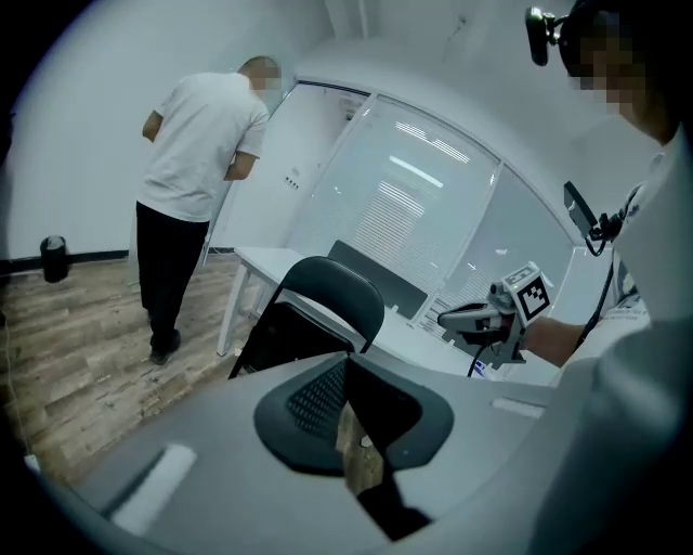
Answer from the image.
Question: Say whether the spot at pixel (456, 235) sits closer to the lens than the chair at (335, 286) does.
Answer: No

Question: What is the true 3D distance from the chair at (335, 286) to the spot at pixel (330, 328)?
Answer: Around 16.1 cm

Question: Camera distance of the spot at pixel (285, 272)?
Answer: Around 71.7 cm

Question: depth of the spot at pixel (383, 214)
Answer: Around 108.2 cm

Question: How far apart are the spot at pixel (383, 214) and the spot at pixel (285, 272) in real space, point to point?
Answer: Around 77.5 cm

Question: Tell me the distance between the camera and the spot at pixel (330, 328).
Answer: Around 59.5 cm

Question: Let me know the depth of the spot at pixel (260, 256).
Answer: Around 72.0 cm

